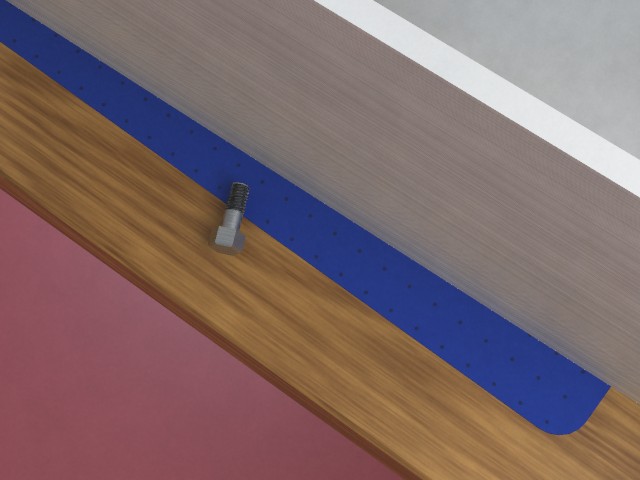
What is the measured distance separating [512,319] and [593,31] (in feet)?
0.45

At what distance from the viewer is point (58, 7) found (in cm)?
58.4

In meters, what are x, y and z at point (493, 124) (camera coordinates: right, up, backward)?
(0.052, 0.035, -0.424)

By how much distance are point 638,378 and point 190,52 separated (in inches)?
8.23

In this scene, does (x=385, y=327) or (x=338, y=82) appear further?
(x=385, y=327)

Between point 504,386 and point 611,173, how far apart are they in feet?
0.56

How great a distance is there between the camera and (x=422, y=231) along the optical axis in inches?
21.35

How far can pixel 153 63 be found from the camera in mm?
570

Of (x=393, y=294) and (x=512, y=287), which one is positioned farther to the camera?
(x=393, y=294)

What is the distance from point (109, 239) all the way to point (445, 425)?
15.7cm

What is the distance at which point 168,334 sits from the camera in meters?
1.30

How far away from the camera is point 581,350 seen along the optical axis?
546 mm

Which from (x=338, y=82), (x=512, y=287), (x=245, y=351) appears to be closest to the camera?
(x=338, y=82)

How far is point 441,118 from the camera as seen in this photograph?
443 mm

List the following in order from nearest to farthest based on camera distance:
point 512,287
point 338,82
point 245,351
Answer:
point 338,82 < point 512,287 < point 245,351

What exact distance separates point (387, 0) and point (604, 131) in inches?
4.32

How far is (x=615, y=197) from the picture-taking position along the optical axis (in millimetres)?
415

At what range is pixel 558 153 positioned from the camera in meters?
0.41

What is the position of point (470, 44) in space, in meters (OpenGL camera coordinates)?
(0.065, 0.084, -0.607)

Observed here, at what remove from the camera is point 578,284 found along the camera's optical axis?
49.0 centimetres

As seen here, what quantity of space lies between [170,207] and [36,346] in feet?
2.45

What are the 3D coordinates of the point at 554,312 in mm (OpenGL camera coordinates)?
(88, -27, -529)

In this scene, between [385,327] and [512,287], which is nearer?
[512,287]
